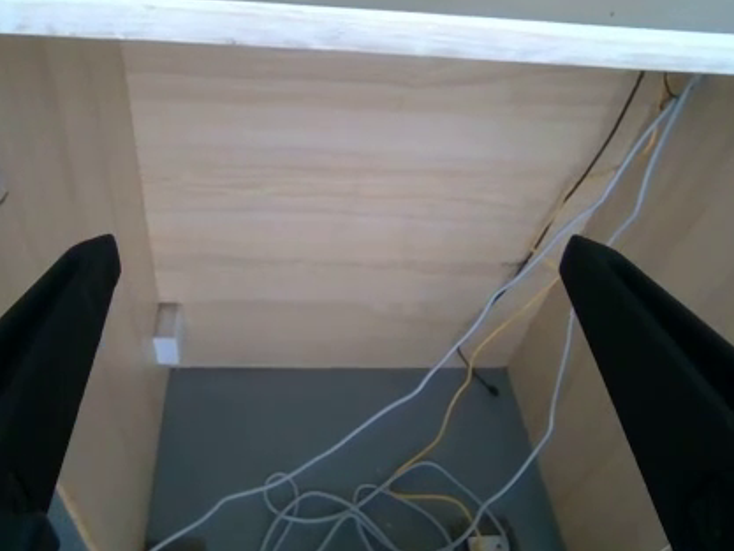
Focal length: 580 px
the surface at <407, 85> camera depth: 82 cm
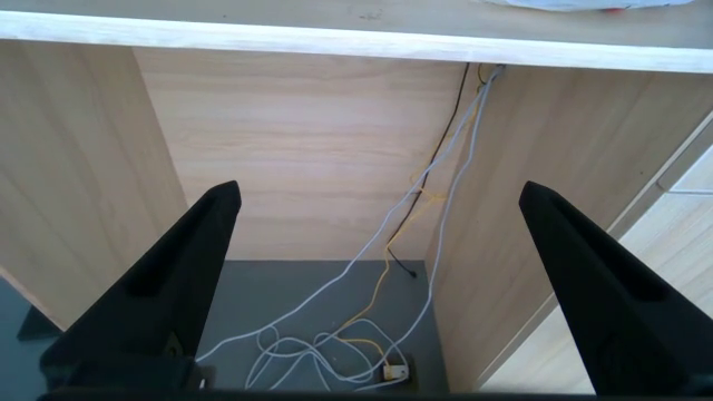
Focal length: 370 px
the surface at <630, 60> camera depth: 33 cm
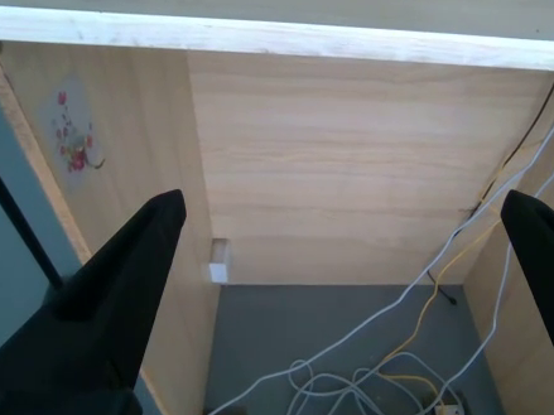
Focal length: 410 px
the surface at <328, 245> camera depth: 113 cm
